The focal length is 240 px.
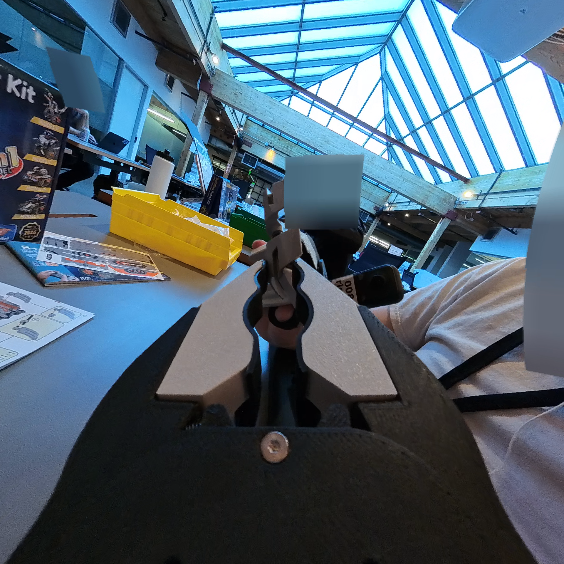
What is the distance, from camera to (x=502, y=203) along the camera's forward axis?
4849 mm

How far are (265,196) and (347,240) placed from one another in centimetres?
15.2

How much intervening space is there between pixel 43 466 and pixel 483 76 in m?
6.770

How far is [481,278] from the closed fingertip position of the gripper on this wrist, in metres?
0.381

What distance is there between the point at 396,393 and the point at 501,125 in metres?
7.018

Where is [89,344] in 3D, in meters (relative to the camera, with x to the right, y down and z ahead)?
(-0.200, 0.064, 0.245)

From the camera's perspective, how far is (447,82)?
480.4 centimetres

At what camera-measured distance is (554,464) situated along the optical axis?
18.6cm

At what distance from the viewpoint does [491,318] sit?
31.5cm

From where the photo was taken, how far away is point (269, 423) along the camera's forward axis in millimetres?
238

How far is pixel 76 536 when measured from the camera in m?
0.039

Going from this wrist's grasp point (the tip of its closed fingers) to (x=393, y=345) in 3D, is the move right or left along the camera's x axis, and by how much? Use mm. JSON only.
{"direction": "right", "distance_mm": 37}

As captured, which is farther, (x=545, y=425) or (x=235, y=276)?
(x=235, y=276)

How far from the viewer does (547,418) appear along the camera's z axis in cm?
20.6

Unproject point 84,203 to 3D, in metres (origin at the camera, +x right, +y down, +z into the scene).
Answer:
(-0.555, -0.220, 0.664)

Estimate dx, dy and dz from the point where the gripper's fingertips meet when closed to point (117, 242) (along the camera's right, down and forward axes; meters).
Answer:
(-0.362, -0.073, 0.368)

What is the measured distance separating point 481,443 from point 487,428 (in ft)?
0.053

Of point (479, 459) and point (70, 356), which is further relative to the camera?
point (70, 356)

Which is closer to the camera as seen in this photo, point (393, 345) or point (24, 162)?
point (393, 345)

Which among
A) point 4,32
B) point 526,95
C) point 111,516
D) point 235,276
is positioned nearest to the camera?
point 111,516

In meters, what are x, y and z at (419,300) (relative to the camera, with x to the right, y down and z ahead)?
(0.252, 0.034, 0.433)

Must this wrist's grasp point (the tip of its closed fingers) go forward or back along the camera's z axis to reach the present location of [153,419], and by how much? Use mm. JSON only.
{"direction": "back", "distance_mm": 94}

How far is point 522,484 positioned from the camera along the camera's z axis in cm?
19.1

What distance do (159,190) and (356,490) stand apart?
107.8cm

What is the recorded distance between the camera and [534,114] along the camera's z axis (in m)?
4.109

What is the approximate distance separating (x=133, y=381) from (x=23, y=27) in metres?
5.957

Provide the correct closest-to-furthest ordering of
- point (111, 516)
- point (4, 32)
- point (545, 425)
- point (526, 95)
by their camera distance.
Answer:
1. point (111, 516)
2. point (545, 425)
3. point (4, 32)
4. point (526, 95)
